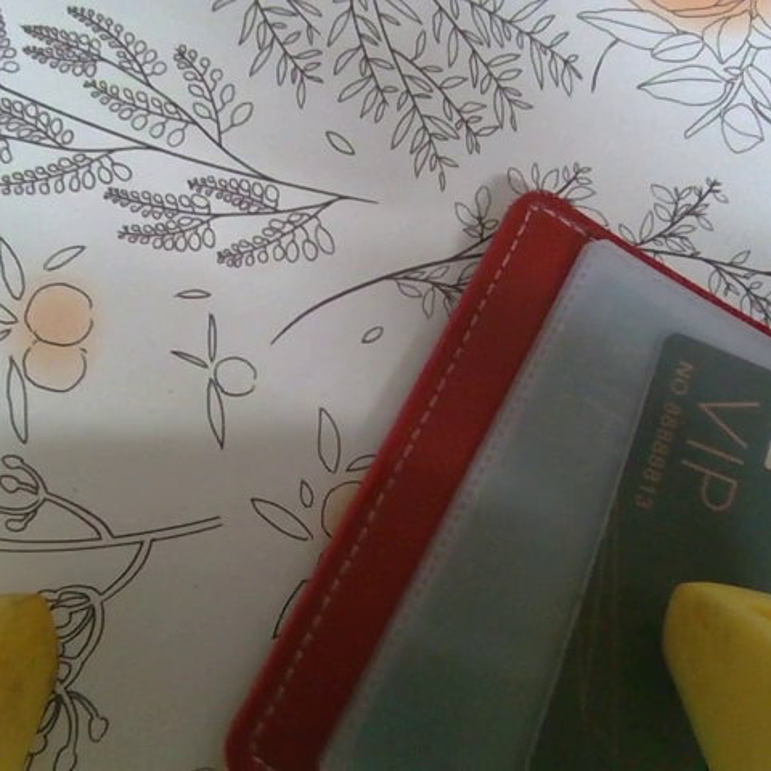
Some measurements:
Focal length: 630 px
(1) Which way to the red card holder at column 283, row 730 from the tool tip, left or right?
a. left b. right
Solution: a
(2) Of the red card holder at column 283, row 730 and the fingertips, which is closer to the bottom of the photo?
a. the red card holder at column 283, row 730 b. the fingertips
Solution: a
